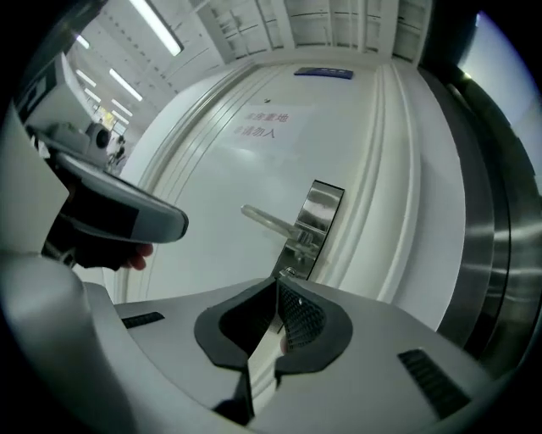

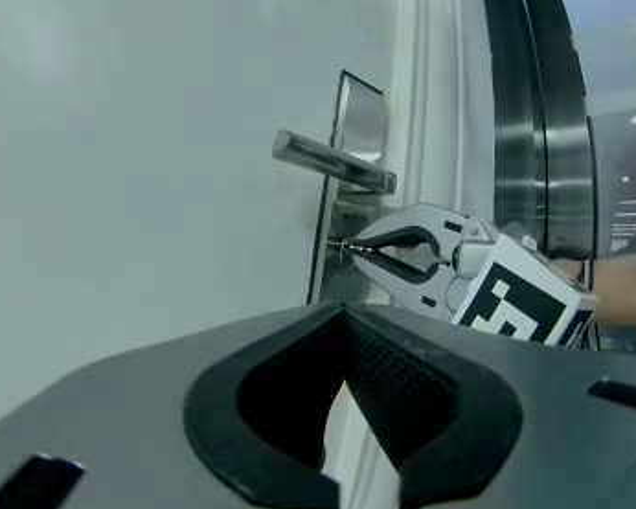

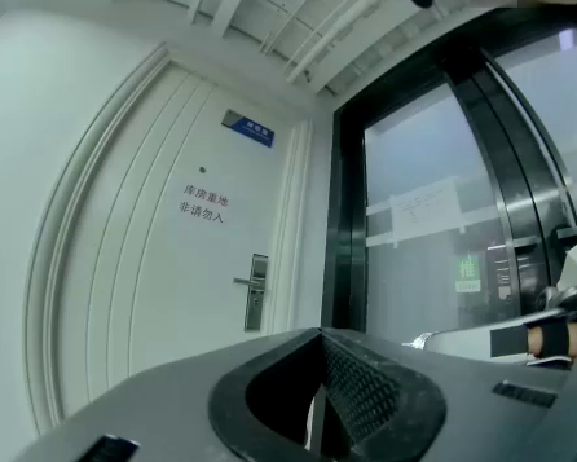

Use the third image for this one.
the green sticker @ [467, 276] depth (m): 0.531
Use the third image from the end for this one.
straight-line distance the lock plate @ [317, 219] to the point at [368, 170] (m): 0.150
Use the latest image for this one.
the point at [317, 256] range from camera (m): 1.023
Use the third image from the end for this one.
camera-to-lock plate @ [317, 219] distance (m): 0.245
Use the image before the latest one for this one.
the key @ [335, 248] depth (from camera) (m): 0.298
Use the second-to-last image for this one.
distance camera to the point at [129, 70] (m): 0.160
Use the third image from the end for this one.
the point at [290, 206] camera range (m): 0.276
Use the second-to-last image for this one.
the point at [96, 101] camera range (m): 0.155
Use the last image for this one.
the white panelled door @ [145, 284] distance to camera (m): 0.610
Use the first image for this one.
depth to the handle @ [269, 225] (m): 0.211
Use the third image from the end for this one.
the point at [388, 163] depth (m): 0.201
